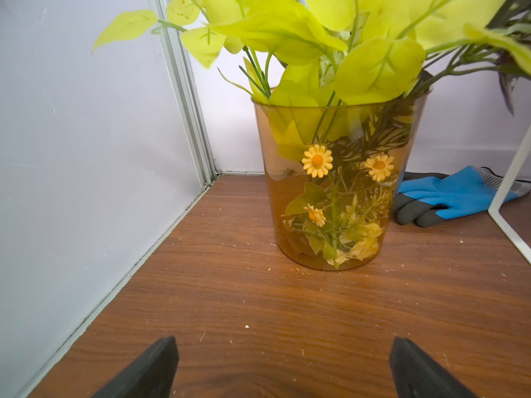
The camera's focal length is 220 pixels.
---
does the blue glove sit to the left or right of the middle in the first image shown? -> right
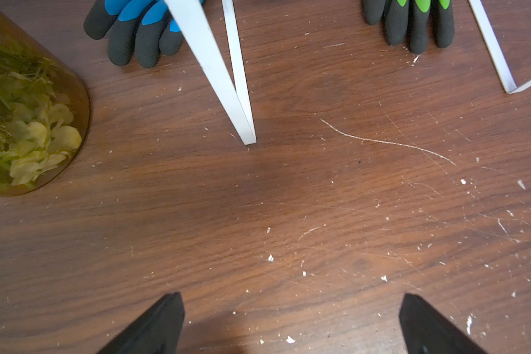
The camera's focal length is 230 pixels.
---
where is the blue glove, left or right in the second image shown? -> left
